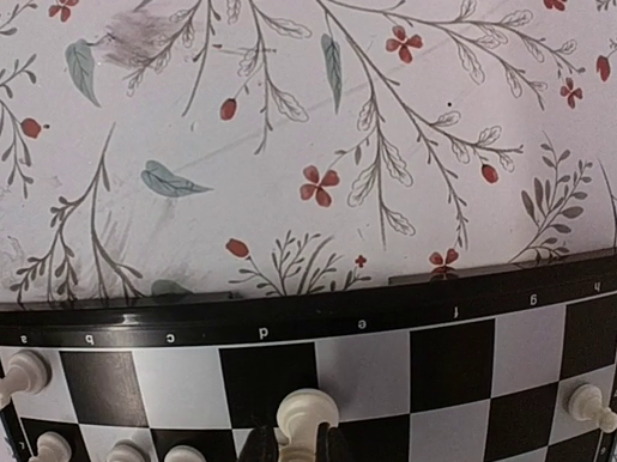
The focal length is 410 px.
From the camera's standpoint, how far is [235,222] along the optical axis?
141mm

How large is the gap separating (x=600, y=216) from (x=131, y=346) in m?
0.193

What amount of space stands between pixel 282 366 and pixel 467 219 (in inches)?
3.32

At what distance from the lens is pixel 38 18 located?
13.2 centimetres

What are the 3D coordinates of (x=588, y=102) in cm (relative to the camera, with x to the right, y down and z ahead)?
(12.0, -5.5, 14.1)

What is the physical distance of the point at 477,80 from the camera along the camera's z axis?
0.140 metres

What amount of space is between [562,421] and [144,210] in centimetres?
18.7

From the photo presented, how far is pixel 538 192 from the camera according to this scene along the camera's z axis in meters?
0.143

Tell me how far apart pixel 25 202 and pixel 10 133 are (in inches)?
1.23

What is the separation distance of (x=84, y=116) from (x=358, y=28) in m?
0.109

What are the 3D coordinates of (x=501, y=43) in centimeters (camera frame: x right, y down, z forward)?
(7.7, -7.4, 13.8)

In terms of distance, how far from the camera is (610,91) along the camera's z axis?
0.141 meters

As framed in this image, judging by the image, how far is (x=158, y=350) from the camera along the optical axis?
0.419 ft

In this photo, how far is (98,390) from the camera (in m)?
0.129

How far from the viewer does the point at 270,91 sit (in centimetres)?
13.8

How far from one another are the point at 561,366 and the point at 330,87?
137 millimetres

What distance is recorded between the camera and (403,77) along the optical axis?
0.139 meters

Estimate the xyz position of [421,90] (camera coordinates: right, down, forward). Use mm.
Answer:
(41, -51, 139)
